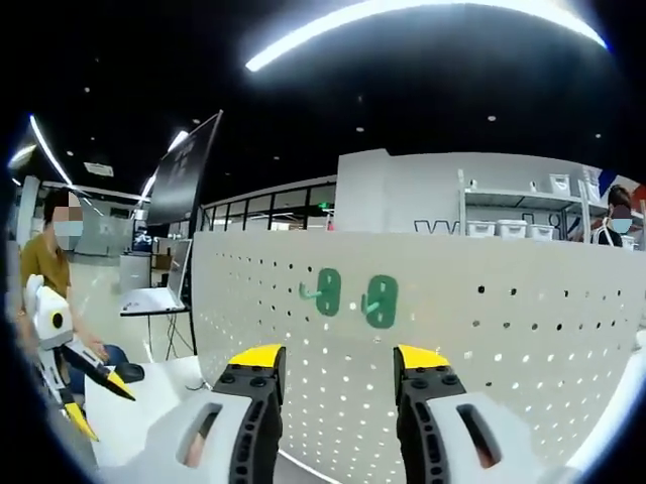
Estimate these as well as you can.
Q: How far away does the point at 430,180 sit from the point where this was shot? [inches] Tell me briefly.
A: The range from the camera to the point at 430,180 is 96.9 inches.
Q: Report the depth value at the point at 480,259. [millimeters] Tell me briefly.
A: The point at 480,259 appears at a camera distance of 129 millimeters.
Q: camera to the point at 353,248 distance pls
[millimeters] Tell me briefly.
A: From where the picture was taken, the point at 353,248 is about 185 millimeters away.
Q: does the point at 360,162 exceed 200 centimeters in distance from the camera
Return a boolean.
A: true
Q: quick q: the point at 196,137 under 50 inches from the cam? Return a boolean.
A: true
